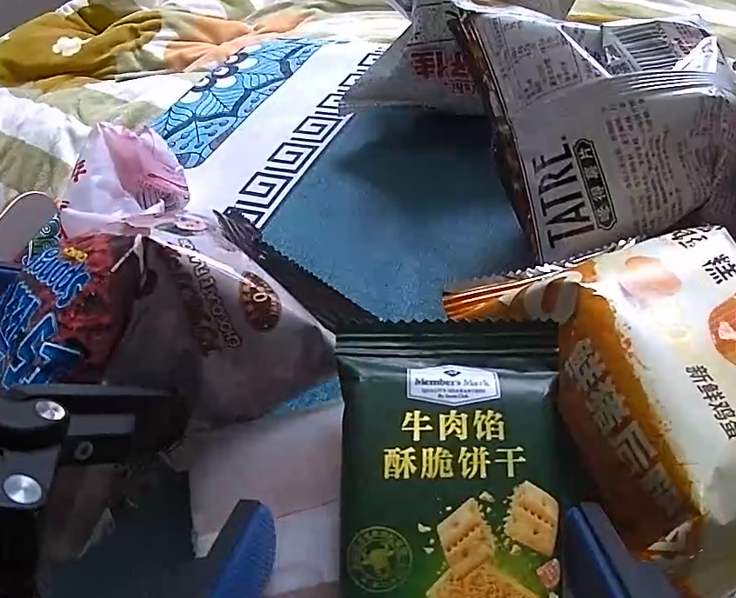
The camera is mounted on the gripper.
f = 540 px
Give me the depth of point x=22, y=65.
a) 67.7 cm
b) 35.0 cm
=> a
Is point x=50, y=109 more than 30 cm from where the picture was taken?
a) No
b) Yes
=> b
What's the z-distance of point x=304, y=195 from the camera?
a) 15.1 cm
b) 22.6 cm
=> b
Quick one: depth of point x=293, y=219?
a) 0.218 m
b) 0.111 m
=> a
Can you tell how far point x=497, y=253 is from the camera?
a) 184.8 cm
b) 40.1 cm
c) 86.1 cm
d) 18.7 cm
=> d
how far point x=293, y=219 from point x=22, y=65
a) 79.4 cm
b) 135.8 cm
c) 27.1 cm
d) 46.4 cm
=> a
